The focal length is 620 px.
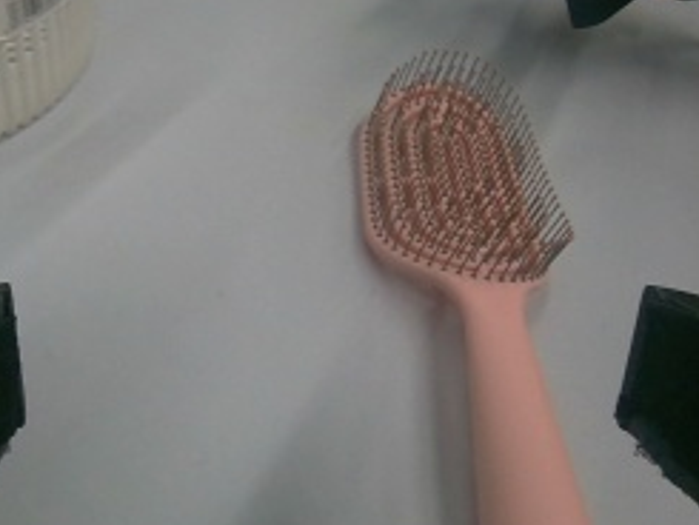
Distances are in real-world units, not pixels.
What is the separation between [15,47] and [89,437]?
0.466 feet

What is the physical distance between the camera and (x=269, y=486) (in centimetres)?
17.3

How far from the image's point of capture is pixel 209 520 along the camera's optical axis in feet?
0.53

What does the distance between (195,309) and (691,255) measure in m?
0.21

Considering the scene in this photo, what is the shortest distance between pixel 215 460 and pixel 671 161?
0.27m

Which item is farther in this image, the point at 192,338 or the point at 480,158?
the point at 480,158

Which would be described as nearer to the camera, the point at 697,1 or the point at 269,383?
the point at 269,383

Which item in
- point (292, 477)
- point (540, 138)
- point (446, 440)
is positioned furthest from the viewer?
point (540, 138)

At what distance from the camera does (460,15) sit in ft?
1.29

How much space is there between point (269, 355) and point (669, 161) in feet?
0.78

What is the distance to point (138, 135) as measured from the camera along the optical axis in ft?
0.84

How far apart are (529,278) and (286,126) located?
127 millimetres

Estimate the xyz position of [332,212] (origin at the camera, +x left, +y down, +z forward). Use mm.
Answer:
(8, -20, 253)

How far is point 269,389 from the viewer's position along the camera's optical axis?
0.634ft

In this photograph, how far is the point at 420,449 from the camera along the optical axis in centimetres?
19.3

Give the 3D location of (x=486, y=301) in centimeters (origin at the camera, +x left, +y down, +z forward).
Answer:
(-4.3, 1.2, 20.8)

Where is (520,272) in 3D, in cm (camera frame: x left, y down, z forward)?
(-5.9, 0.4, 22.6)

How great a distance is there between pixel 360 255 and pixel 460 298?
0.05 metres

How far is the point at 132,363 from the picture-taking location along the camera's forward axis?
18.7 centimetres

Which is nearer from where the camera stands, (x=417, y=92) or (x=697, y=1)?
(x=417, y=92)

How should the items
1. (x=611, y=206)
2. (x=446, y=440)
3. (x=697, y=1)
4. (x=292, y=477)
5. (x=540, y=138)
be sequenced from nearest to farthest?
1. (x=292, y=477)
2. (x=446, y=440)
3. (x=611, y=206)
4. (x=540, y=138)
5. (x=697, y=1)

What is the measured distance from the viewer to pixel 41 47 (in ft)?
0.73

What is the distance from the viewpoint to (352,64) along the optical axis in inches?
13.08
